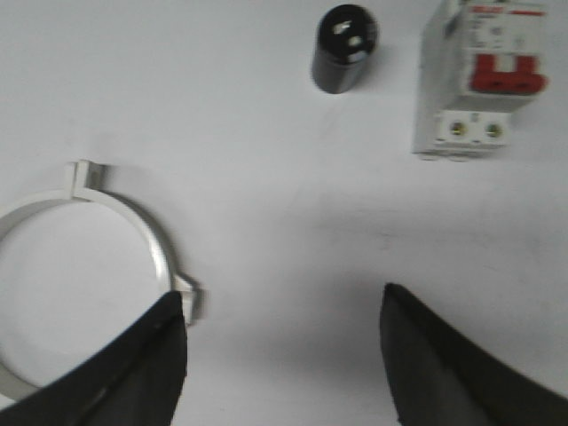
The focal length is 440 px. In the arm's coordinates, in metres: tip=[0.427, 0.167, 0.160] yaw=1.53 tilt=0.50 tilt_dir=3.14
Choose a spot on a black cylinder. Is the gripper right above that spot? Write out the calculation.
Black cylinder: pixel (348, 33)
Going straight down, the gripper lands at: (295, 292)
Gap right in the image ~ 0.028 m
Gap up in the image ~ 0.125 m
Image right, in the arm's axes = (cos(yaw), sin(yaw)) = (cos(1.53), sin(1.53)) = (0.041, 0.999)
Image up, in the arm's axes = (-sin(yaw), cos(yaw)) = (-0.999, 0.041)
Move = gap right * image right + gap up * image up = 0.028 * (0.041, 0.999) + 0.125 * (-0.999, 0.041) = (-0.124, 0.033) m
Target = tip + move = (0.427, 0.167) + (-0.124, 0.033) = (0.303, 0.200) m
Distance to move = sqrt((-0.124)**2 + 0.033**2) = 0.128 m
Lined up (within 0.02 m)? 0.128 >= 0.02, so no
